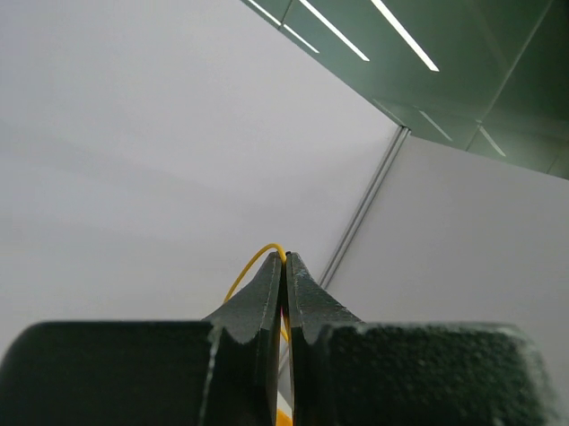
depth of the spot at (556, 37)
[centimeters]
I'd estimate 259.5 centimeters.
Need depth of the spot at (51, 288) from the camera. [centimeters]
Around 67.4 centimeters.
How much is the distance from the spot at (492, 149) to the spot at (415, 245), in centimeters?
That's roughly 238.8 centimeters.
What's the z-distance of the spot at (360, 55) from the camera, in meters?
I'd estimate 2.031 meters.
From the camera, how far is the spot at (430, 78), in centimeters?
242.0 centimeters from the camera.
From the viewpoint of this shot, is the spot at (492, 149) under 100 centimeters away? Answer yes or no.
No
